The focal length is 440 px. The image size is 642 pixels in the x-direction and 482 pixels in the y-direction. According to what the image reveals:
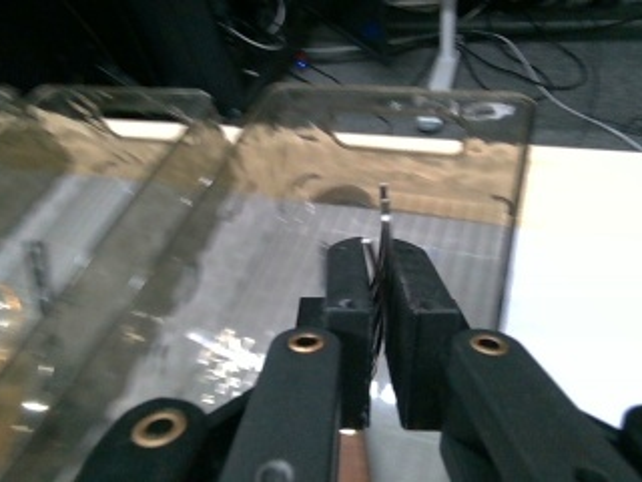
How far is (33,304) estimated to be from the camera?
0.993 ft

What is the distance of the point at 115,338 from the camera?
0.611 ft

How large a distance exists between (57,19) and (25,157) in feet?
3.86

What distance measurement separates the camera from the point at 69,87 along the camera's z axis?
1.073ft

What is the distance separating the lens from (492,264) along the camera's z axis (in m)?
0.25

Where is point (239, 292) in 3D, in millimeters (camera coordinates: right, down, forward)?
(-50, 32, 271)

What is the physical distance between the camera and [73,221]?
347 mm

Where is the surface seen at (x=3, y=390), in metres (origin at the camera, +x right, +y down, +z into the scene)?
(-0.132, 0.062, 0.182)

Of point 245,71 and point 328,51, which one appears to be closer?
point 245,71

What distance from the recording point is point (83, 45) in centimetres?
130.0

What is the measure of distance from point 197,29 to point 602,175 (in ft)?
4.00

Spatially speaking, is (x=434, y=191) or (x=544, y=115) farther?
(x=544, y=115)

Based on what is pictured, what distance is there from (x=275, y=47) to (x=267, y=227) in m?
1.38

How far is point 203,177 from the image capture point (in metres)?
0.29

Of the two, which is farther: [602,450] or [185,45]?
[185,45]

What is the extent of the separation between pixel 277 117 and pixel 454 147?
0.367 feet

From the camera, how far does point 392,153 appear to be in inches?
10.96
